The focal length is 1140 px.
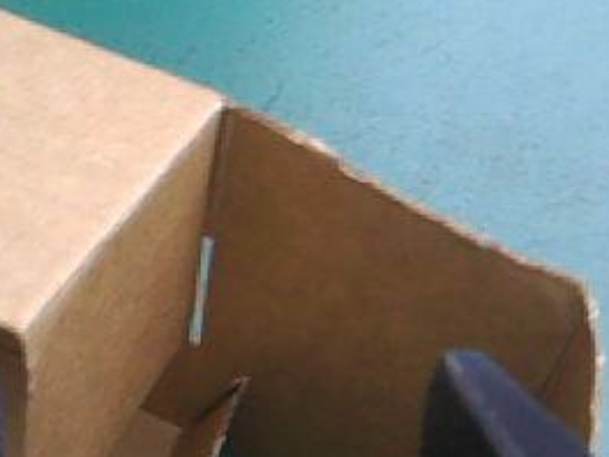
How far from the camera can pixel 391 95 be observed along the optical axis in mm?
524

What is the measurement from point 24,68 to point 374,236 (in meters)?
0.102

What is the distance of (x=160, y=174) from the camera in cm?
27.7

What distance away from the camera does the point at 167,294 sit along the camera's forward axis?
348 millimetres

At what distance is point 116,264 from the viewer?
280mm

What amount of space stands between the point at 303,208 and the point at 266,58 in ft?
0.758

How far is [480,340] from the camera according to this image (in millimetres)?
311

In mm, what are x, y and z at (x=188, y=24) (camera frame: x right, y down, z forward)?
(-55, -97, 534)

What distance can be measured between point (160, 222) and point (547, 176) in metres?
0.258

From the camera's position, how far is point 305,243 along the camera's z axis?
1.048 feet

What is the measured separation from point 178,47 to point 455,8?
136 mm

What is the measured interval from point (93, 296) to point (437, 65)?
0.296 m

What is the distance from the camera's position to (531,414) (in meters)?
0.107

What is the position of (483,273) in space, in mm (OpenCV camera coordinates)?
(44, 11, 293)

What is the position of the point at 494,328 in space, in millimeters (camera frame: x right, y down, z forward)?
(49, 26, 306)

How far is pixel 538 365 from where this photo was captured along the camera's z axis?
308mm

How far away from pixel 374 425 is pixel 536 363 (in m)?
0.076

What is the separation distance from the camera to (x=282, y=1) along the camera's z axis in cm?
54.5
